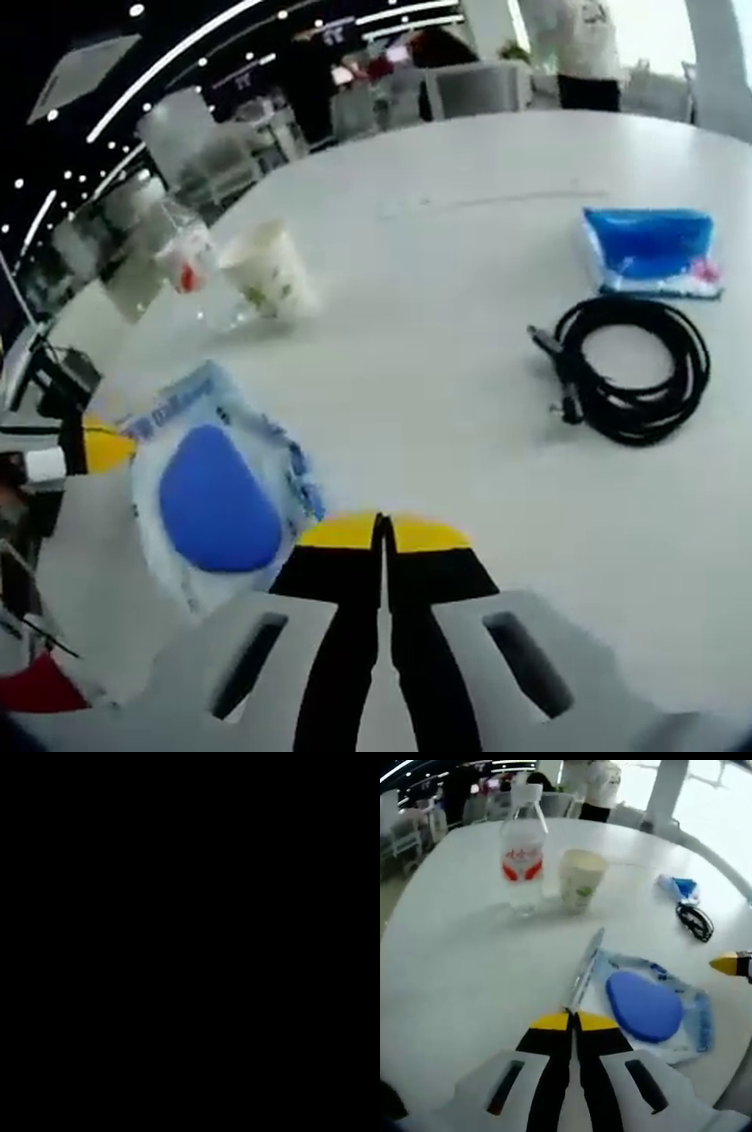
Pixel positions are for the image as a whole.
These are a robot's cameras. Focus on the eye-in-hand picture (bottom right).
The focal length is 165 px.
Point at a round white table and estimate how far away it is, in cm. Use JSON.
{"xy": [456, 961], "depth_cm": 16.3}
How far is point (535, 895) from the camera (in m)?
0.20
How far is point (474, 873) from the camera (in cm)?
27.8
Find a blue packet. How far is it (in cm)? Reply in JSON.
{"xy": [676, 888], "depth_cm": 32.5}
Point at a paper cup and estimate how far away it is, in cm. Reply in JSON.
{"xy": [581, 877], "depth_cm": 19.2}
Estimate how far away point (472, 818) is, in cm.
134.8
